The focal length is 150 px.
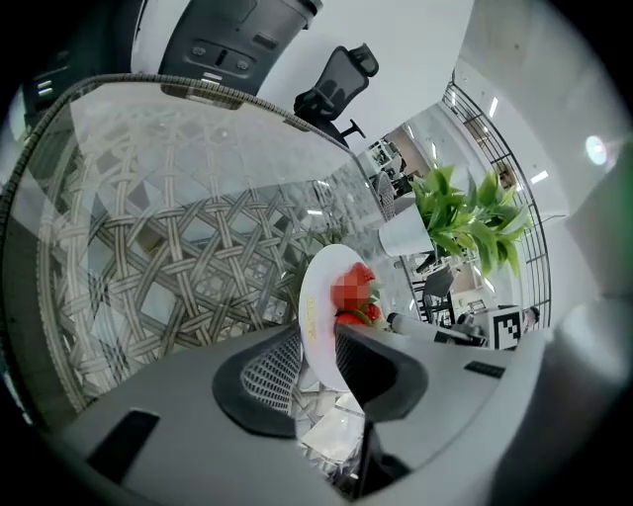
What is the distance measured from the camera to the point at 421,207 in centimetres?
24.4

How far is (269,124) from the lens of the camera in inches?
7.49

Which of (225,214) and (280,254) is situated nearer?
(225,214)

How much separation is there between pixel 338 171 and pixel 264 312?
31.5 cm

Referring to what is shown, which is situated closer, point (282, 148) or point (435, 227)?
point (282, 148)

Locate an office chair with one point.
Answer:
[331,80]

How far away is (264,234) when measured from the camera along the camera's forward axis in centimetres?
14.0

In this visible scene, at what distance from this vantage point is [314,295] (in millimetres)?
126

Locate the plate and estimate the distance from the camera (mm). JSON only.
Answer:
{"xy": [321, 297], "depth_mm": 129}

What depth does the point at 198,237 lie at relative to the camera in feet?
0.32

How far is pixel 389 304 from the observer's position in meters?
0.28

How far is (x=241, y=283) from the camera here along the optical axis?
11.1 cm

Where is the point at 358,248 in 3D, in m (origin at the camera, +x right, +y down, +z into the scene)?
(0.071, -0.007, 0.257)

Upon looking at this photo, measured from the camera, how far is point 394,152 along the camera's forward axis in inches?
180.58

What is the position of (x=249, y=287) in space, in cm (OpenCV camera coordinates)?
(-5.6, 2.9, 11.5)

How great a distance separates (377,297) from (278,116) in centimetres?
33.3

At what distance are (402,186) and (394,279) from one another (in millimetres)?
3394

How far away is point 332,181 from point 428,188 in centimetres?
18.9

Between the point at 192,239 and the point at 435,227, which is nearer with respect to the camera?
the point at 192,239
